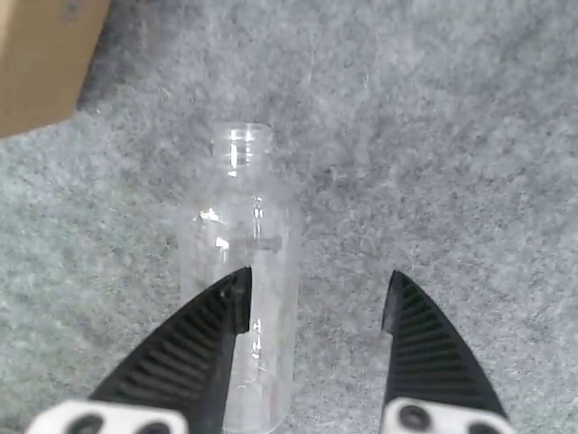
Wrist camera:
Between point <536, 257> and point <162, 33>, what's closest to the camera? Answer in JSON. -> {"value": "point <162, 33>"}
Between point <554, 120> and point <470, 353>, what's closest to the camera? Answer in JSON. -> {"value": "point <470, 353>"}
Between point <125, 250> and point <438, 342>, what's closest to the camera? Answer in JSON. -> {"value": "point <438, 342>"}
Give an estimate of the distance between point <536, 257> and point <438, 342>. Measure in centimetres. Answer in JSON. -> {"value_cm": 10.4}
point <289, 60> further than 20 cm from cam
Answer in JSON. -> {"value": false}
Measure how far point <162, 33> and point <289, 60> are from each other. Measure in centimetres. Answer in JSON. -> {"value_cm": 4.4}
Work out how far point <470, 353> is from point <554, 120>. Measure in centimetres. Answer in JSON. -> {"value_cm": 10.9}
